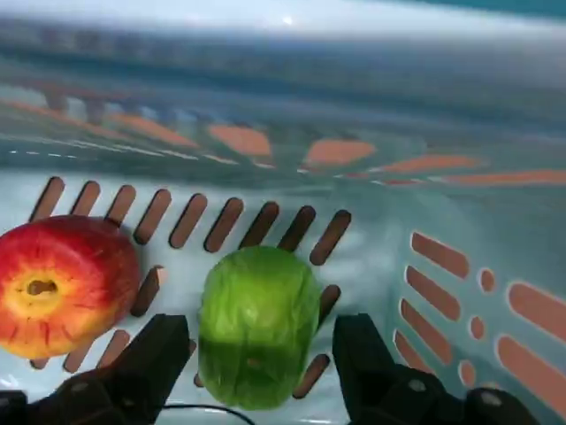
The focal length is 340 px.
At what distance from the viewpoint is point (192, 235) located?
20.9 cm

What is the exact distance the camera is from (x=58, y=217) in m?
0.18

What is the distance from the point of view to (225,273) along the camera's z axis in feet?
0.53

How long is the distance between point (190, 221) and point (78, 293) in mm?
71

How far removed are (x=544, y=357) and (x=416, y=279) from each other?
3.17 inches

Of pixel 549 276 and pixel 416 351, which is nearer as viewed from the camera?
pixel 549 276

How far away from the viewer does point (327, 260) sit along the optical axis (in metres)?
0.21

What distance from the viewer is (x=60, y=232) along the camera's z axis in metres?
0.16

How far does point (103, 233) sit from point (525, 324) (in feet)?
0.62

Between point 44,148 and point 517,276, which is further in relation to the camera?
point 44,148

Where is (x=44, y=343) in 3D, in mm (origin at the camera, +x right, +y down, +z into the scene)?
(-109, 58, 154)

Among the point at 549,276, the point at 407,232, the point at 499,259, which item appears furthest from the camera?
the point at 407,232

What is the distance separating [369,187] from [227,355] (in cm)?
12.1

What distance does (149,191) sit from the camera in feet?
0.67

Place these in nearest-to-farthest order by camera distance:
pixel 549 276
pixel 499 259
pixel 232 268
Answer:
1. pixel 549 276
2. pixel 499 259
3. pixel 232 268

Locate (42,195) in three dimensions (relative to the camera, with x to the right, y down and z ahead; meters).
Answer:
(-0.148, -0.013, 0.206)

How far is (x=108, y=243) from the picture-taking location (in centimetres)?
17.4

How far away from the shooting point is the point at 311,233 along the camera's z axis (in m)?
0.21

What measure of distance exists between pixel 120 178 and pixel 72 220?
0.128ft

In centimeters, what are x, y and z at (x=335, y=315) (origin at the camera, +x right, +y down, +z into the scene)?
(3.1, 6.3, 21.5)

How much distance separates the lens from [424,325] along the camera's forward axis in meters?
0.17

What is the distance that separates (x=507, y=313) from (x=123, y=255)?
174 mm

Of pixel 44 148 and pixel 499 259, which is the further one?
pixel 44 148
